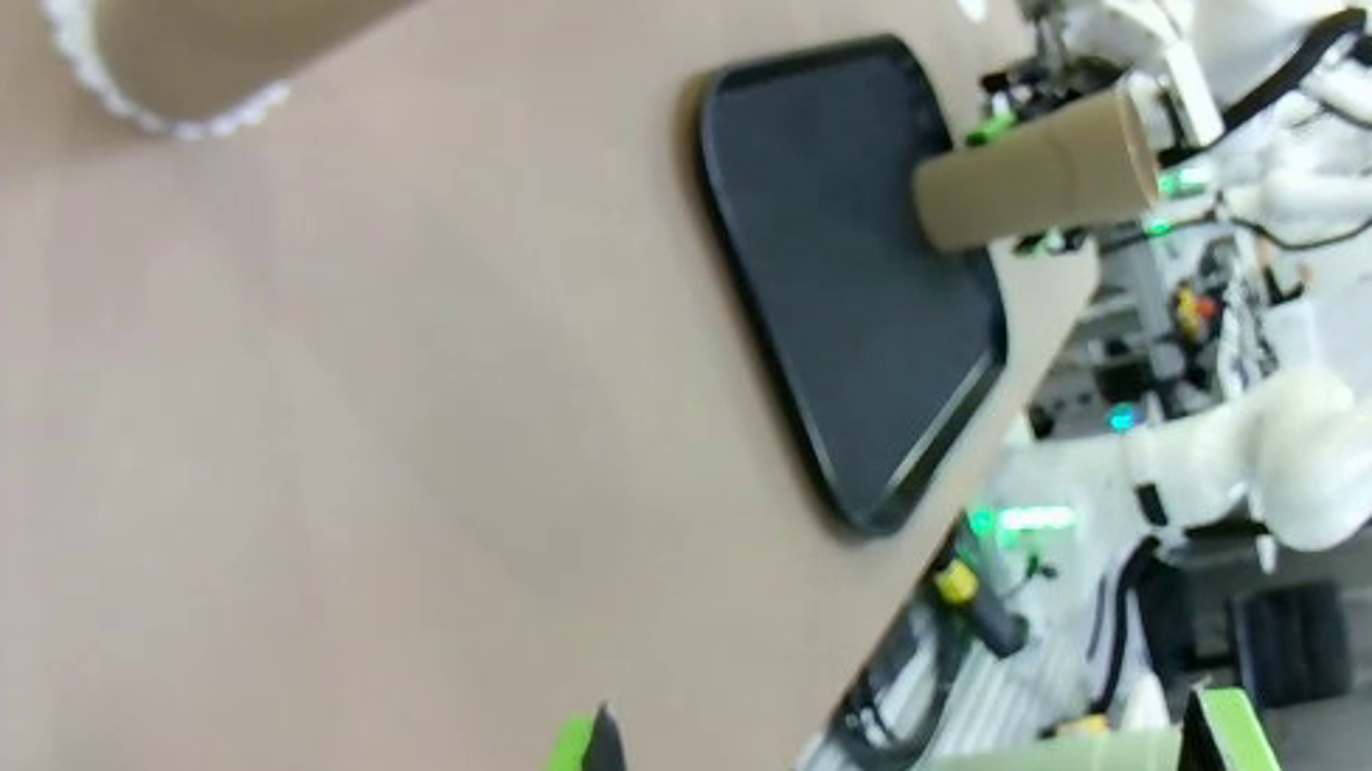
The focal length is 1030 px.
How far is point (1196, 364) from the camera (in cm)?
244.2
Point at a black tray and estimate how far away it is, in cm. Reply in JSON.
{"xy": [878, 327], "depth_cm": 61.4}
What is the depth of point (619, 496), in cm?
39.5
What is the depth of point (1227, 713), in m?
0.125
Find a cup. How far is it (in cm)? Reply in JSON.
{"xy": [1078, 167], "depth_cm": 63.8}
